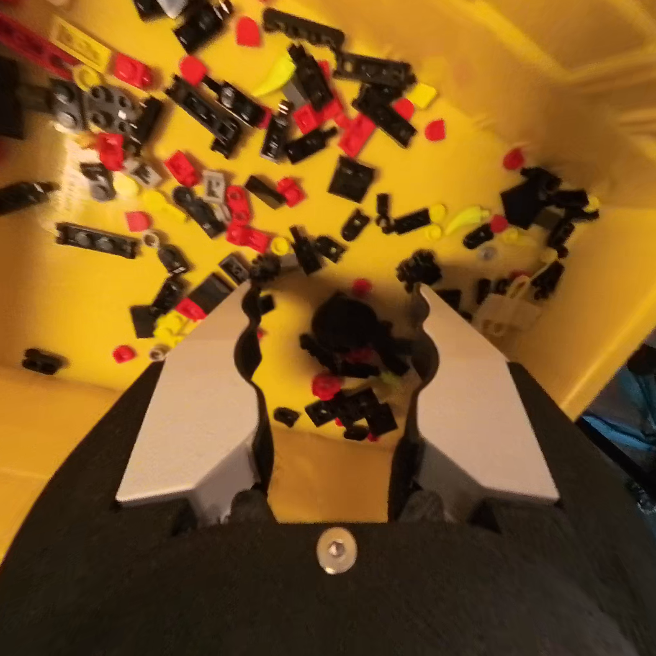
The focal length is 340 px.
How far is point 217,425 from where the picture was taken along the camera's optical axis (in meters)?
0.07

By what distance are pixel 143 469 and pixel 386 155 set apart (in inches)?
5.49

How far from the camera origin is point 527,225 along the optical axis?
161mm

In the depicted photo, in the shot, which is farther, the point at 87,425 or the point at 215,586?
the point at 87,425

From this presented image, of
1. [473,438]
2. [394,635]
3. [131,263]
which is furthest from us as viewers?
[131,263]

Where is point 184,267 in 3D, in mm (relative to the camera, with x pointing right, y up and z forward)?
(-61, 27, 148)

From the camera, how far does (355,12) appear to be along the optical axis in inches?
4.27

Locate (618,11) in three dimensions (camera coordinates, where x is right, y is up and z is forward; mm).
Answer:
(64, 70, 70)

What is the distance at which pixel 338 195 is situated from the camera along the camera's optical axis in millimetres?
143

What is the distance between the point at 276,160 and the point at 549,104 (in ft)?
0.32

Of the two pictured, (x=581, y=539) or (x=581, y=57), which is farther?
(x=581, y=57)

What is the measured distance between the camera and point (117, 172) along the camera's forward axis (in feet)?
0.43

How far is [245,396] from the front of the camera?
0.268 feet

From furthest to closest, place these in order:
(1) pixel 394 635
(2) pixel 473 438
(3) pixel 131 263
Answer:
(3) pixel 131 263 > (2) pixel 473 438 > (1) pixel 394 635

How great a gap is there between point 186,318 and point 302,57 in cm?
11.5

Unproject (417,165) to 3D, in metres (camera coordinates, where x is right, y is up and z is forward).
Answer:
(0.040, 0.072, 0.145)

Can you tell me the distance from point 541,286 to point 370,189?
10.7cm

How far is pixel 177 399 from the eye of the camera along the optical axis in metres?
0.08

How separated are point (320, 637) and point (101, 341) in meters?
0.16

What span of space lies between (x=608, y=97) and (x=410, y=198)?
0.07m

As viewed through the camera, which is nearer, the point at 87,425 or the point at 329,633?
the point at 329,633

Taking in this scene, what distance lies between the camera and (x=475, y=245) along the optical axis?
16.3 cm

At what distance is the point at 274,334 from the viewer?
0.17 meters
